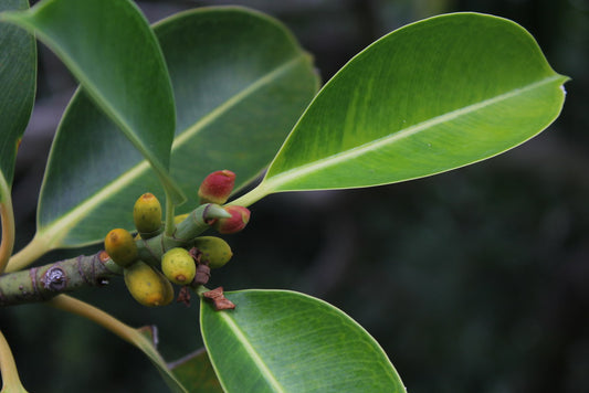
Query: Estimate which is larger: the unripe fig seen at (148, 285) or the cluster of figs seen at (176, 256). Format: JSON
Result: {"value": "cluster of figs"}
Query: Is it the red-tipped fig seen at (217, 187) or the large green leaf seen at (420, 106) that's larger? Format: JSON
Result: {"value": "large green leaf"}
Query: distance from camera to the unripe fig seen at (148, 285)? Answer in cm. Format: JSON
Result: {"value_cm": 25.7}
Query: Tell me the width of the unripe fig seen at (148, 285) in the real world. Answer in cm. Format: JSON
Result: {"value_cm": 1.0}
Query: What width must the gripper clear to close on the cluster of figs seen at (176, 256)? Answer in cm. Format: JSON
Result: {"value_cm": 2.8}
